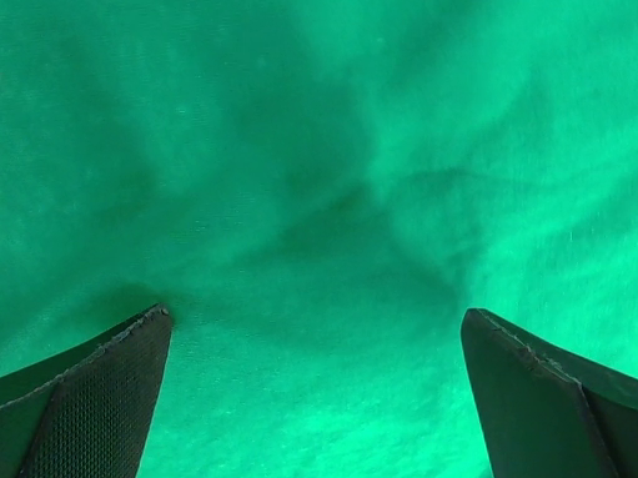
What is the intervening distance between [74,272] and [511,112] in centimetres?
13.2

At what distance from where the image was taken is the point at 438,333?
0.164 meters

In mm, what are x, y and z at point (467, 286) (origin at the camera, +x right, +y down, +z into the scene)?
(48, 15, 157)

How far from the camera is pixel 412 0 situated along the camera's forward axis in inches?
4.71

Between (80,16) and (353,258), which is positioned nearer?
(80,16)

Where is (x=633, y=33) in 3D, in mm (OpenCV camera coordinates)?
(82, -54, 127)

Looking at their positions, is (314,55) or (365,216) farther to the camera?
(365,216)

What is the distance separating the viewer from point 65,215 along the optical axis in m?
0.136

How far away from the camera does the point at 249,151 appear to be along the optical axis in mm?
132

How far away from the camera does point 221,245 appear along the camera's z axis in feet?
0.471

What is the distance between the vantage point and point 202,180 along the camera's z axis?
0.442 feet

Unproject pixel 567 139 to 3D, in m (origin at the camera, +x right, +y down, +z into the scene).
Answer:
(0.071, -0.028, 0.138)

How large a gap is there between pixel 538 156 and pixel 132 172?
11.3 centimetres

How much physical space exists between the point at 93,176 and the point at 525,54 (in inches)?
4.65

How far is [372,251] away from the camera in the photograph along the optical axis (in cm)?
14.9

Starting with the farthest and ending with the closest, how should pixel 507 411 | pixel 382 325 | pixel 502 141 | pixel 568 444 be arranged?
pixel 382 325
pixel 502 141
pixel 507 411
pixel 568 444

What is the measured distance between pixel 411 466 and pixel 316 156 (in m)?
0.132

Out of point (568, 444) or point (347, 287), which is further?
point (347, 287)

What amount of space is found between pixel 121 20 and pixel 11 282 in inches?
3.20

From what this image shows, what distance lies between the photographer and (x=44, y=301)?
0.146 metres

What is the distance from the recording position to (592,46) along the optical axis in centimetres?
12.7

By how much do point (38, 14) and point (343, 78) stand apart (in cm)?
7.3

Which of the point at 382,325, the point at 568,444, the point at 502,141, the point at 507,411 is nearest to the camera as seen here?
the point at 568,444
